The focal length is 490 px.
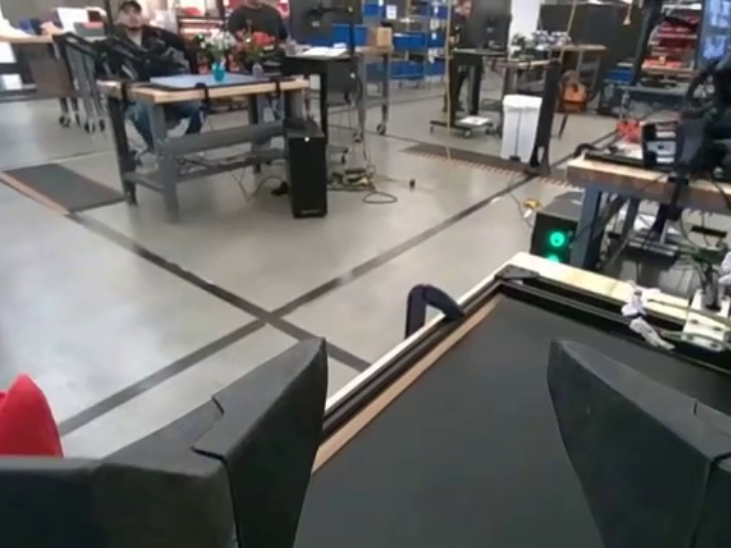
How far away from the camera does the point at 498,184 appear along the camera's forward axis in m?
4.416

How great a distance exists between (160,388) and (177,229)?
68.73 inches

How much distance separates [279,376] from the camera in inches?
3.29

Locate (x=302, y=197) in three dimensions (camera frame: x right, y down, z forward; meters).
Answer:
(-0.463, -0.573, 3.728)

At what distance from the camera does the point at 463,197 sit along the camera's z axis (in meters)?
4.125

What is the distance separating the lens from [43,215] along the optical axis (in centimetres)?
378.6

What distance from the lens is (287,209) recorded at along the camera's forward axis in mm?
3882

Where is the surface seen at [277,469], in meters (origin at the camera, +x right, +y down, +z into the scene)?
(-0.013, 0.029, 0.075)

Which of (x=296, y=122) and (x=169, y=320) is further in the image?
(x=296, y=122)

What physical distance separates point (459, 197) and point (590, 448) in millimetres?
4165

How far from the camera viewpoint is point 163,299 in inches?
107.04

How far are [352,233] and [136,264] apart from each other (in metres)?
1.376

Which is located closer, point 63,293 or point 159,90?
point 63,293

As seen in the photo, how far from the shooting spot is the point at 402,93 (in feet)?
20.073

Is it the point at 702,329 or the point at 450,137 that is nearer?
the point at 702,329

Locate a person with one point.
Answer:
(137, 19)

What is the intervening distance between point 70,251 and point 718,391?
3.518 meters

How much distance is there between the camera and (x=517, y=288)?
82.4 centimetres
